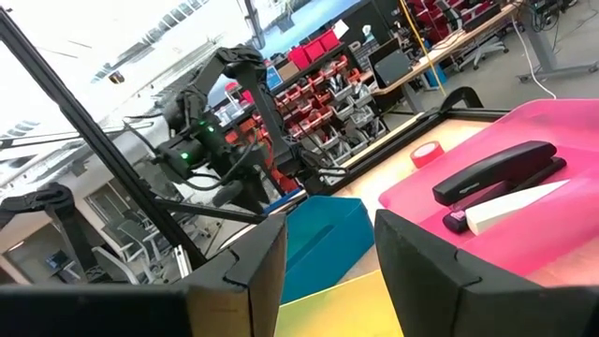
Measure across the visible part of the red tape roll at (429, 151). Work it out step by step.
True size: about 5.8 cm
Edge pixels: (413, 162), (439, 145)
Apparent size = sqrt((439 - 413)^2 + (162 - 145)^2) = 31 px
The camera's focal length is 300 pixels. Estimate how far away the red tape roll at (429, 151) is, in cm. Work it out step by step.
Distance = focal length * true size / apparent size = 300 * 5.8 / 31 = 56.1 cm
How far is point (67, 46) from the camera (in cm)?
312.6
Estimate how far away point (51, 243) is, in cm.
383.5
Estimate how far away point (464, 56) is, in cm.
449.0
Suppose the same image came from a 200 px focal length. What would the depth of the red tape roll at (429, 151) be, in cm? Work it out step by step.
Distance = focal length * true size / apparent size = 200 * 5.8 / 31 = 37.4 cm
